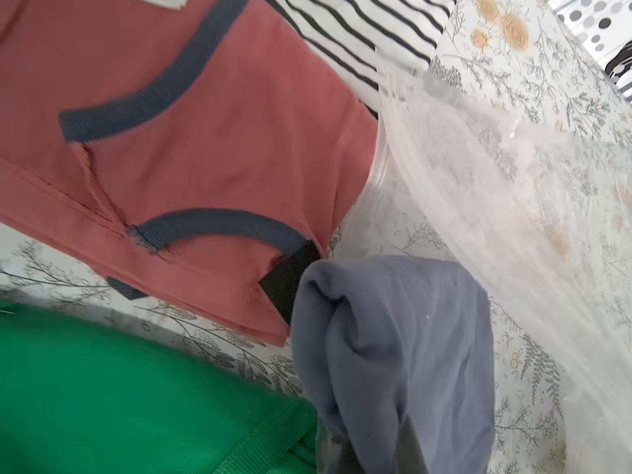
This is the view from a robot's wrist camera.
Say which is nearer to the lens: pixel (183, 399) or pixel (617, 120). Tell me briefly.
Looks like pixel (183, 399).
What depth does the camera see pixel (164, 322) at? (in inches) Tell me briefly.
Pixel (164, 322) sits about 8.5 inches away.
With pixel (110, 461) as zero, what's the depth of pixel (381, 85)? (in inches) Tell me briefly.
About 2.7 inches.
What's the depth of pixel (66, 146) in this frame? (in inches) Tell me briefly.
7.6 inches, roughly.
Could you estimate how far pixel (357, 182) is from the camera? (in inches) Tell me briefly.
Around 9.1 inches.
